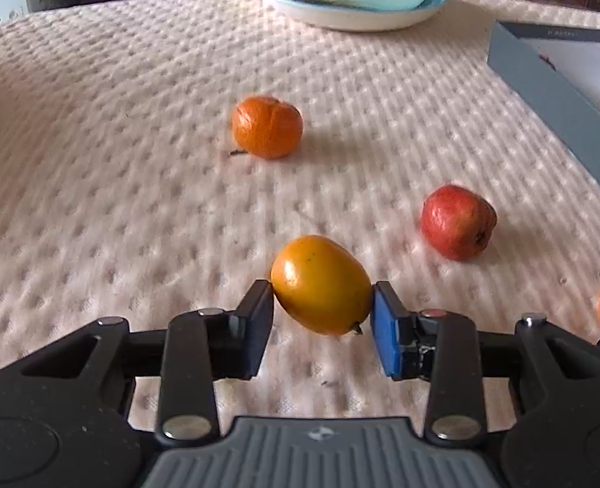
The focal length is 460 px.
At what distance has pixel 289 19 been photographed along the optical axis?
408mm

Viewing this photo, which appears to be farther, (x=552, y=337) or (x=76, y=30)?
(x=76, y=30)

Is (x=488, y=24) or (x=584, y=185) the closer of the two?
(x=584, y=185)

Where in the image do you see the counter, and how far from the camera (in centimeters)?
(78, 146), 26.9 centimeters

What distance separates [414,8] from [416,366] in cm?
40.6

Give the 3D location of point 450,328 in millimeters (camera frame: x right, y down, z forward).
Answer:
(33, 20, 98)

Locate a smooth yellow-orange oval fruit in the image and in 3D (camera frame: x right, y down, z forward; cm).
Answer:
(321,283), at (0.7, 1.3, 14.5)

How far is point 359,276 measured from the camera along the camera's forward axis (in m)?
0.150

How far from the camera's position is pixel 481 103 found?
12.26 inches

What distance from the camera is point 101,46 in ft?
1.214

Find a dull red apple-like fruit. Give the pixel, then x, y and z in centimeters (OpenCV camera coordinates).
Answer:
[458,222], at (7.1, -0.9, 19.5)

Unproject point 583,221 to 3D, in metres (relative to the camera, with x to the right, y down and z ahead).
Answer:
(0.163, -0.008, 0.227)

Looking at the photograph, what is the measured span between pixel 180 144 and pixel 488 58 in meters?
0.273

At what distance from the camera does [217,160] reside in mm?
260

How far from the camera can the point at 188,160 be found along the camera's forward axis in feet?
0.852

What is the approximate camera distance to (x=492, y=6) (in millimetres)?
474

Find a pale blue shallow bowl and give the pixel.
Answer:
(354, 15)

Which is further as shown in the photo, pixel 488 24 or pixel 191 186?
pixel 488 24

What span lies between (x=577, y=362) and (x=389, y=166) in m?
0.192

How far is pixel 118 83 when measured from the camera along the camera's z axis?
1.055 ft

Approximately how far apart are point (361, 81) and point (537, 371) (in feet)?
0.958
